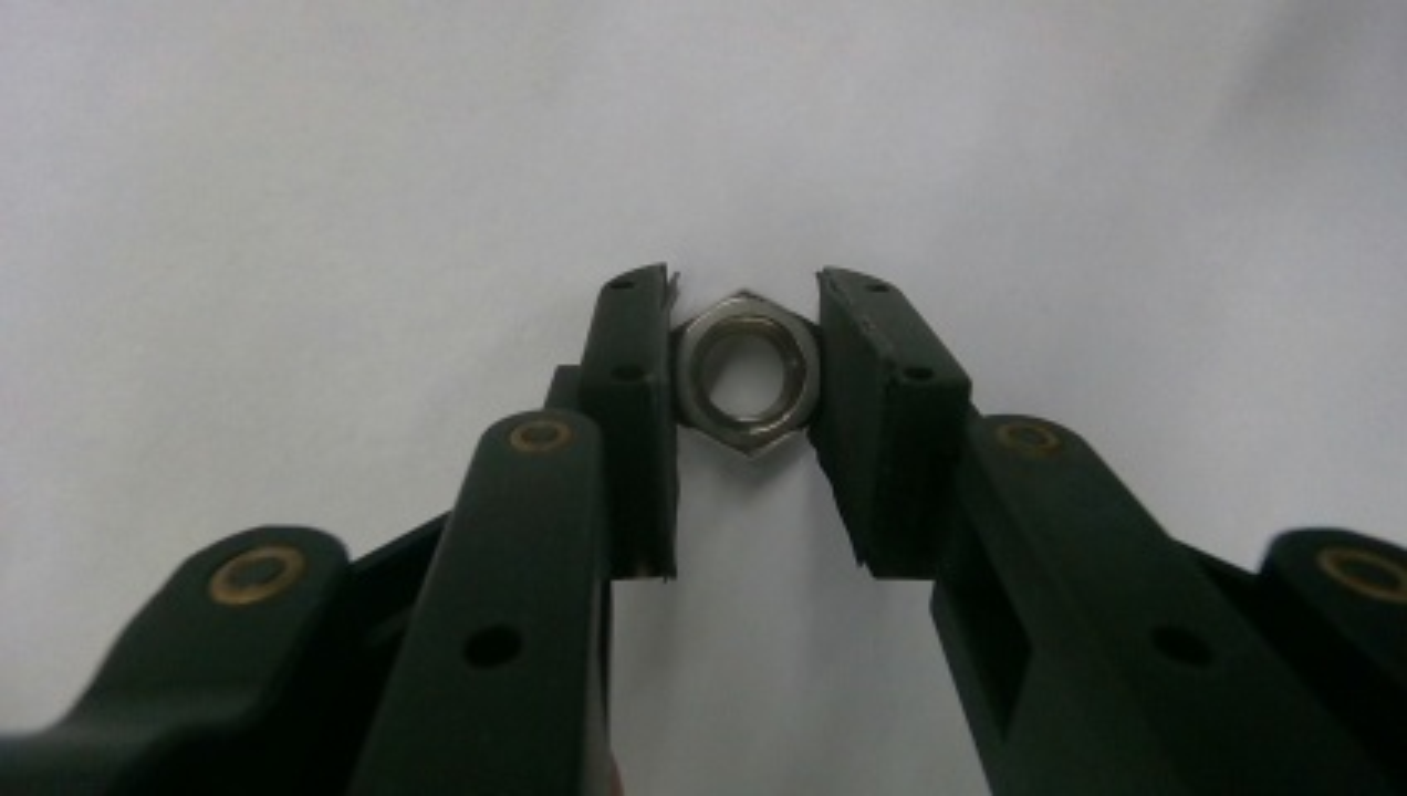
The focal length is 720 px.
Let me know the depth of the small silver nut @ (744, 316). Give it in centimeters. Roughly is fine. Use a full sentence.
The camera is separated from the small silver nut @ (744, 316) by 9 centimeters.

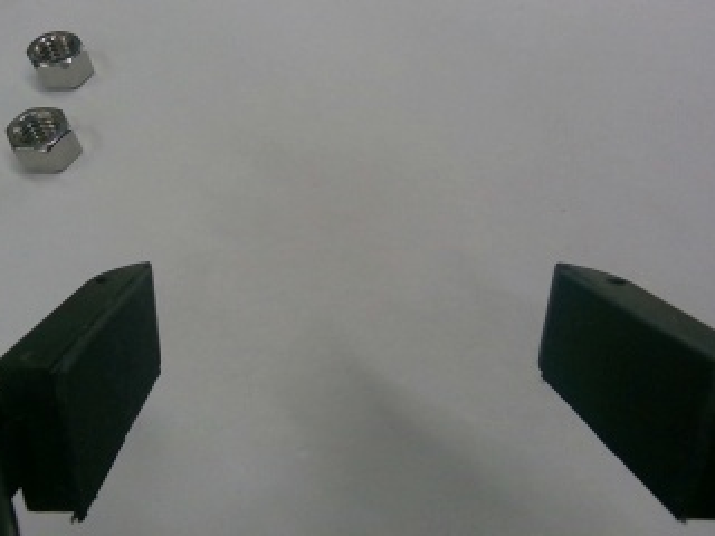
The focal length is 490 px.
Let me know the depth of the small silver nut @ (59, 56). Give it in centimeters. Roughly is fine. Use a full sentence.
The camera is separated from the small silver nut @ (59, 56) by 19 centimeters.

